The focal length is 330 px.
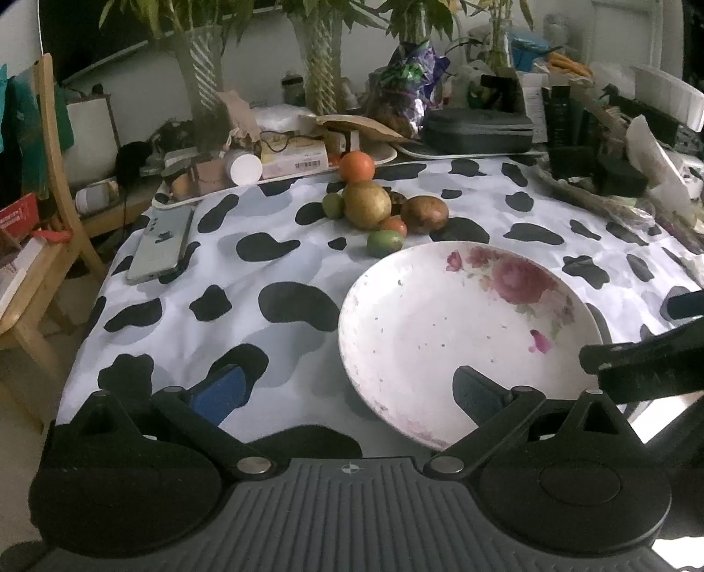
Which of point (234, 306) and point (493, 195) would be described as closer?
point (234, 306)

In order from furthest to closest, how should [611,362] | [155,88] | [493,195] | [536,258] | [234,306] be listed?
1. [155,88]
2. [493,195]
3. [536,258]
4. [234,306]
5. [611,362]

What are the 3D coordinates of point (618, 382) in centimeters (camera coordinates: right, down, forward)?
(13.3, 4.4, 11.6)

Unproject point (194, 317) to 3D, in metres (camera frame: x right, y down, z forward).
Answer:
(-0.143, 0.022, 0.276)

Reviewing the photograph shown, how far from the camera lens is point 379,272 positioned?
0.272 m

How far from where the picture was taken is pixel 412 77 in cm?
49.3

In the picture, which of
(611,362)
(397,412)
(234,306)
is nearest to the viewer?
(611,362)

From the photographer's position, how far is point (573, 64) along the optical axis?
576mm

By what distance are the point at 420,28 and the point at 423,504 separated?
2.508ft

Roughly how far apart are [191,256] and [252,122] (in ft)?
1.034

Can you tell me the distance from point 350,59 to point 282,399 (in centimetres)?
110.9

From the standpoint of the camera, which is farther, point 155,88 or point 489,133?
point 155,88

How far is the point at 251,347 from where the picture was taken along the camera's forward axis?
0.243 meters

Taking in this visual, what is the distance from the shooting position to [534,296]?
258 millimetres

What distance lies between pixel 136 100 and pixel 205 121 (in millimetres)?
594

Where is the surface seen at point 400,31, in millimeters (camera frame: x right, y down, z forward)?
(112, -579, 550)

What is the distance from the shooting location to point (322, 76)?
1.729ft

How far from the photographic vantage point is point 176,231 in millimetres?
393

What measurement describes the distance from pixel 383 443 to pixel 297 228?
27.7 centimetres

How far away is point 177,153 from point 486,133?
646mm

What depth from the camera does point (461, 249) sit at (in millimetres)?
290

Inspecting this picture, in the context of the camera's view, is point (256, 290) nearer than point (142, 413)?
No

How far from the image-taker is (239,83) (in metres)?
0.887
